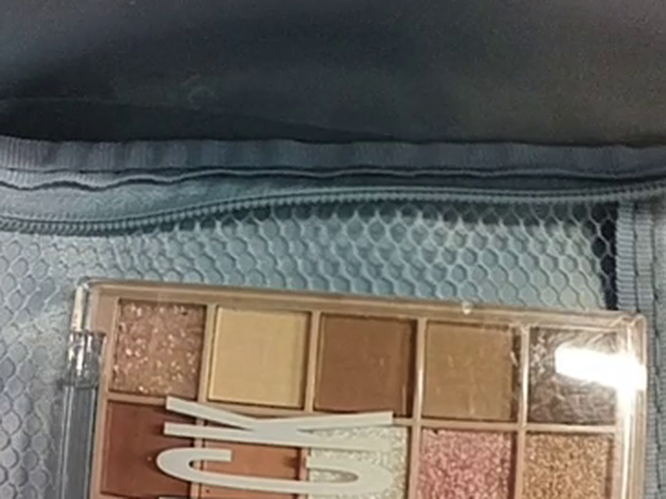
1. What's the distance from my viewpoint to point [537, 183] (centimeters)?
11.7 cm.
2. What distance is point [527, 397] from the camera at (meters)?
0.099 m.
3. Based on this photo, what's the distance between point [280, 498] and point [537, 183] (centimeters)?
7.5 cm.
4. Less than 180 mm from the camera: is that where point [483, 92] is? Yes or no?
Yes.
